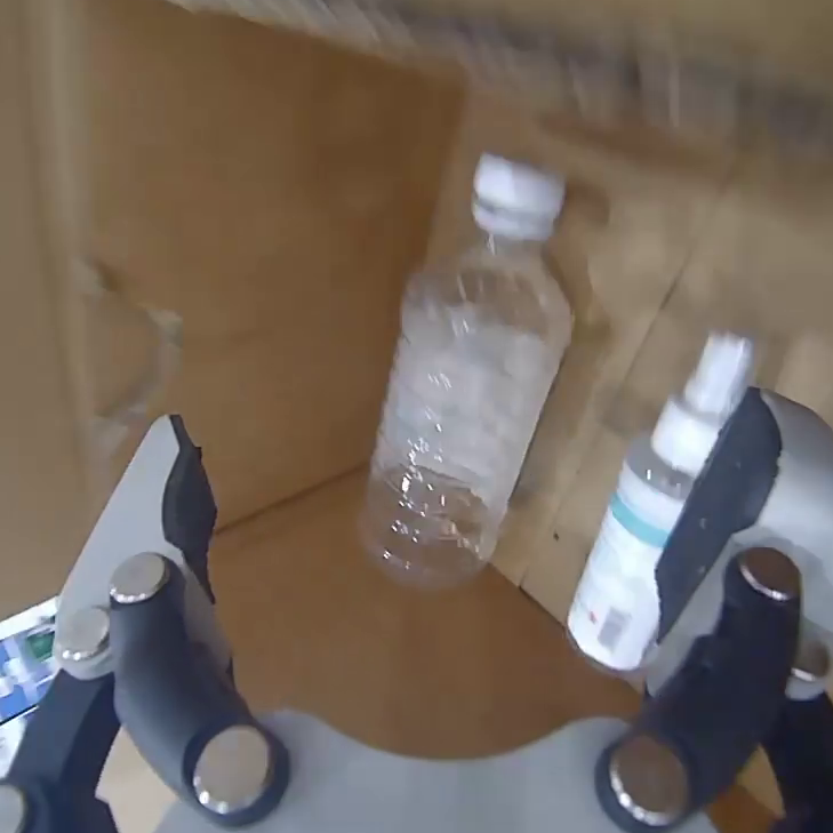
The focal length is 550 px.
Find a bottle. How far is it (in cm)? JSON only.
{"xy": [488, 320], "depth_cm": 20.2}
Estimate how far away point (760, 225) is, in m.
0.17
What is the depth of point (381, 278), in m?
0.25
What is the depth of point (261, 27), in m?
0.16
